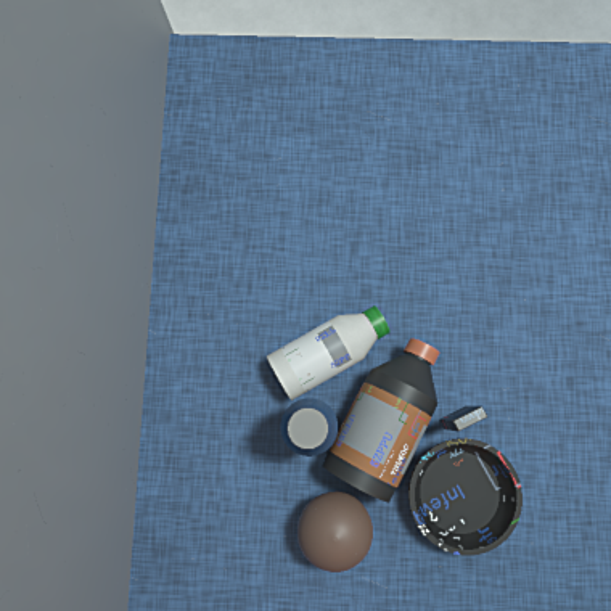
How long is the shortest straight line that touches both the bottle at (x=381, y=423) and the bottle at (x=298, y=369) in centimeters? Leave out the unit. 1.3
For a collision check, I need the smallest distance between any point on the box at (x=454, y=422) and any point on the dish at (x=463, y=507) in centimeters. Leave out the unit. 0.8
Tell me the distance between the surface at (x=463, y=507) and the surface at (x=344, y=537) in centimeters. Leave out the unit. 12.8
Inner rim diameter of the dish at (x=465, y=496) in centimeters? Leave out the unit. 9.1
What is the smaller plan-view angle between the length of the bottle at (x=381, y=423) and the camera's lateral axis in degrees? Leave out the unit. 62
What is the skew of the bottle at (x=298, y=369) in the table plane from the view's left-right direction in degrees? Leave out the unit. 30
